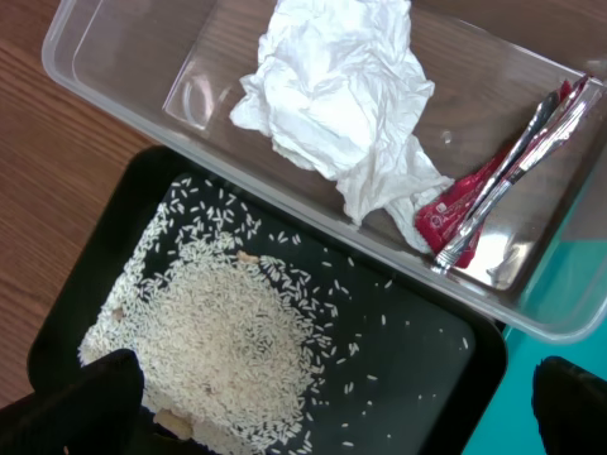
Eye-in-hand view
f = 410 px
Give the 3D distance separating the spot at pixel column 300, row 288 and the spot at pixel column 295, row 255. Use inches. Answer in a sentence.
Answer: The distance from the spot at pixel column 300, row 288 to the spot at pixel column 295, row 255 is 0.9 inches.
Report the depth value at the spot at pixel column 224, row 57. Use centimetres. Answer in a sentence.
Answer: Relative to the camera, the spot at pixel column 224, row 57 sits at a depth of 32.0 centimetres.
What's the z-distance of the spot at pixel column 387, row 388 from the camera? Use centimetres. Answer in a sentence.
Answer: The spot at pixel column 387, row 388 appears at a camera distance of 27.6 centimetres.
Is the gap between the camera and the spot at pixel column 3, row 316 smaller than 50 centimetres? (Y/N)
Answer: Y
